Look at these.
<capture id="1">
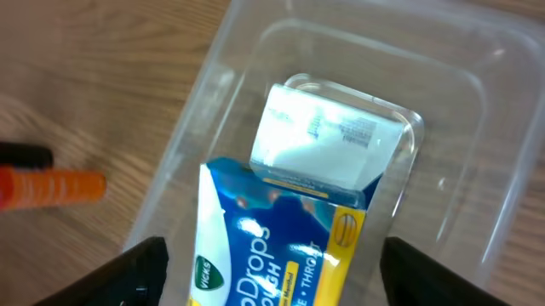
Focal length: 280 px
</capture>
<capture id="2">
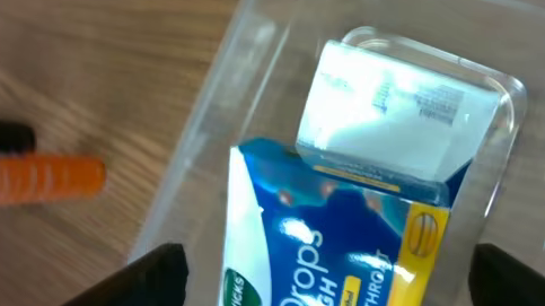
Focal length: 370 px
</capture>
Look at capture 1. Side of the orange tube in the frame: left.
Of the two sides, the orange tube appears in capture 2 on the left.
